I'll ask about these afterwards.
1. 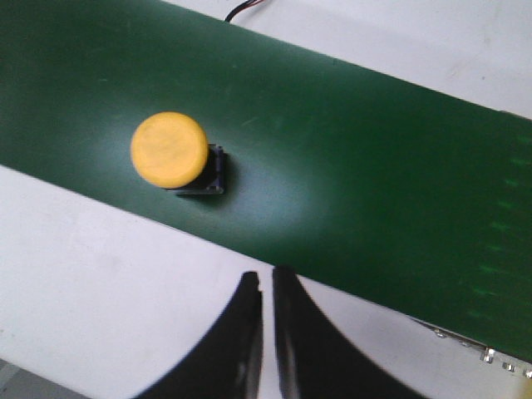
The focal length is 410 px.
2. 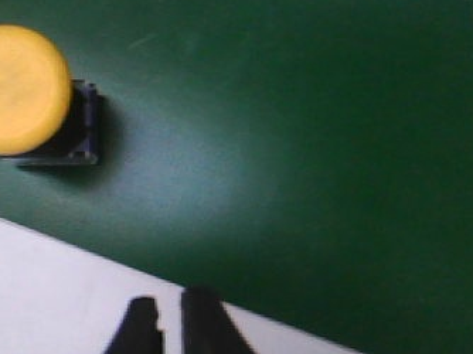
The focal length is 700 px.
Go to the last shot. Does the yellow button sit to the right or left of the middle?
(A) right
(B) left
(B) left

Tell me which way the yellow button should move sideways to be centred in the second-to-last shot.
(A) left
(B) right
(B) right

